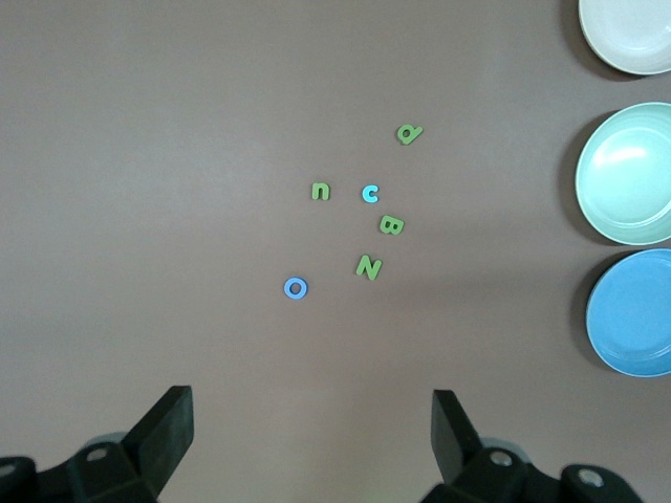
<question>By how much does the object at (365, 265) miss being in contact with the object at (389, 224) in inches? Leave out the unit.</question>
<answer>1.6</answer>
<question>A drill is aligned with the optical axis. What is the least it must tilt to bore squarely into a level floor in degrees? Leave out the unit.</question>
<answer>8</answer>
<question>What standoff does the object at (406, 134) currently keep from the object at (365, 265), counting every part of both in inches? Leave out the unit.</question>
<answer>6.5</answer>
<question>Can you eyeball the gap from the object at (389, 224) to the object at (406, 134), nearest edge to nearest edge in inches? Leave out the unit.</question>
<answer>4.0</answer>
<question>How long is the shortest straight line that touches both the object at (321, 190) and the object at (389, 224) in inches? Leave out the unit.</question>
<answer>3.3</answer>
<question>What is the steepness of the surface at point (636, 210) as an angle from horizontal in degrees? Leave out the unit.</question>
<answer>1</answer>
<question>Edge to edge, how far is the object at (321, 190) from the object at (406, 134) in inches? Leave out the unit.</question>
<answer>4.7</answer>
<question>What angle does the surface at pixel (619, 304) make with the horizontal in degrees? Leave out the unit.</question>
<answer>1</answer>
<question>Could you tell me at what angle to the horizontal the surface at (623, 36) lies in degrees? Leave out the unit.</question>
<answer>3</answer>
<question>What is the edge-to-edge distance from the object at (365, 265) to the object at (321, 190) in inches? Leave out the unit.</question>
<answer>3.8</answer>
